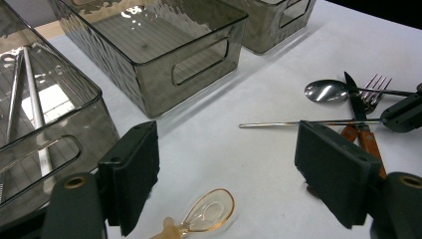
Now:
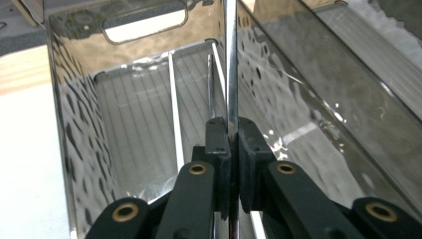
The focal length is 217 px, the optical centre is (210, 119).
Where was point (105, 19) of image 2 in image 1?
out of view
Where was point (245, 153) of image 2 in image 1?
on the gripper
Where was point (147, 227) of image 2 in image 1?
on the gripper
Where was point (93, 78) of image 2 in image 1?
out of view
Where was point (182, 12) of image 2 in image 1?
out of view
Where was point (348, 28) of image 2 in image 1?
[143, 20]
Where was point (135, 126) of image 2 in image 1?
out of view
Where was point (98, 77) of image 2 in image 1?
out of view
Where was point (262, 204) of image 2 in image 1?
on the gripper
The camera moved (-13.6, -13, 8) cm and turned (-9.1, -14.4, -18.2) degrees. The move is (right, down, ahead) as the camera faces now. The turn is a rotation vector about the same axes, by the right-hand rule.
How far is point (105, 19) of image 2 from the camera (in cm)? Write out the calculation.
In image 1: out of view, so can't triangulate
Depth by eye ≈ 19.6 cm
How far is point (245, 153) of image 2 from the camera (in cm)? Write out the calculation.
In image 1: it moves with the camera, so can't triangulate
Depth by eye ≈ 8.1 cm
